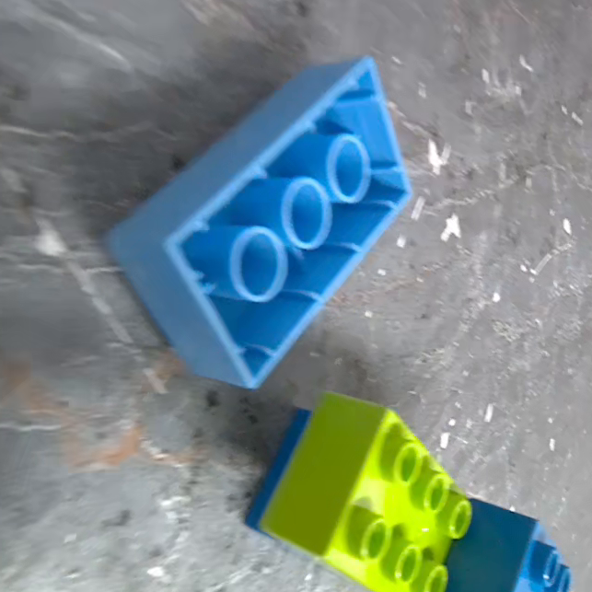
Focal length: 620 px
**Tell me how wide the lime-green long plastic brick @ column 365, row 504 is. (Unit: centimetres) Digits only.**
3.0

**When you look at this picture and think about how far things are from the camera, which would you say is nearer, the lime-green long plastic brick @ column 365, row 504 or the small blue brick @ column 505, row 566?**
lime-green long plastic brick

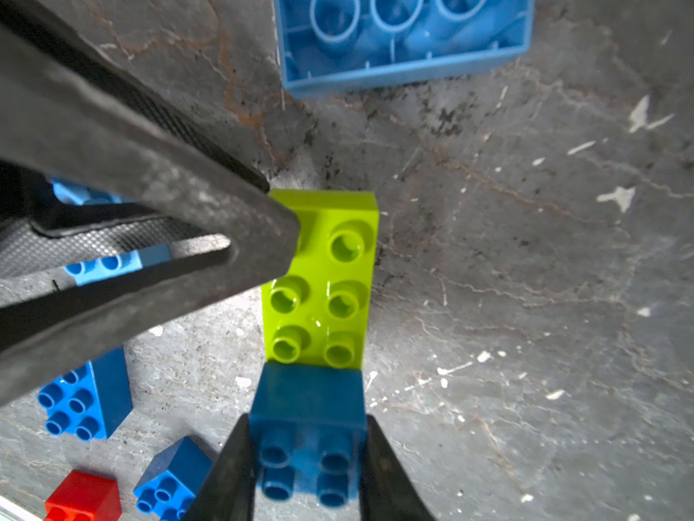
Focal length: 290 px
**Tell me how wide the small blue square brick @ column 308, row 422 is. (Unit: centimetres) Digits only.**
3.2

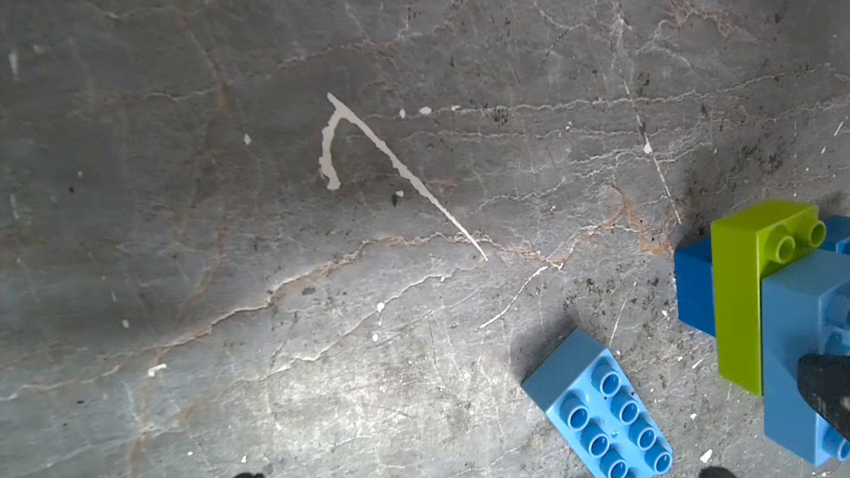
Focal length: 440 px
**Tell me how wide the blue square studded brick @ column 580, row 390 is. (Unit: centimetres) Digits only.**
3.0

